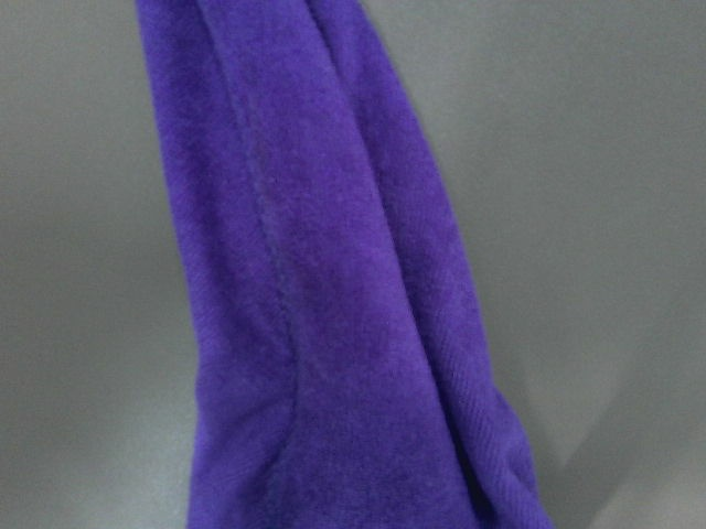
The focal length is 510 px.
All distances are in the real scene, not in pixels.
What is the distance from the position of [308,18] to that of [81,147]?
2.96 inches

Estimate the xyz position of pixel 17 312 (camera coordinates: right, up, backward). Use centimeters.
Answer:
(-10.2, -1.5, -15.4)

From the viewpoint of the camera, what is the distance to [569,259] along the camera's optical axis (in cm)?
14.8

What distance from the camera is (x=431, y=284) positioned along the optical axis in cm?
13.5

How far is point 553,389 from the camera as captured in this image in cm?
15.4

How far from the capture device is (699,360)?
0.152 metres

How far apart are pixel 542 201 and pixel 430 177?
0.035 metres

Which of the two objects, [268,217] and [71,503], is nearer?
[268,217]

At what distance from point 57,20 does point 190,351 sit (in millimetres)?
101

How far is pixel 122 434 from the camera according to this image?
0.160 meters

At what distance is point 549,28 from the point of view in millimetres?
138

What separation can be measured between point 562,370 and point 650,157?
67 mm

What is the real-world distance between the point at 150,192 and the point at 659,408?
0.544 ft

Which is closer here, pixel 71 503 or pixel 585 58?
pixel 585 58

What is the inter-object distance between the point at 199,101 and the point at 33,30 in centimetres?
5.3

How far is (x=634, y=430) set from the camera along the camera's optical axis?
0.156m

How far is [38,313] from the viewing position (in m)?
0.154

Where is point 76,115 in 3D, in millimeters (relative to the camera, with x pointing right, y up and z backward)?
(-79, 42, -145)

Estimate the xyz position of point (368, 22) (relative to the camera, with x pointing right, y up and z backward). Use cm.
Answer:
(0.4, 6.3, -13.3)

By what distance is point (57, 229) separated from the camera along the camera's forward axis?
15.0cm

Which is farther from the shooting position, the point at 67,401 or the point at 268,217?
the point at 67,401
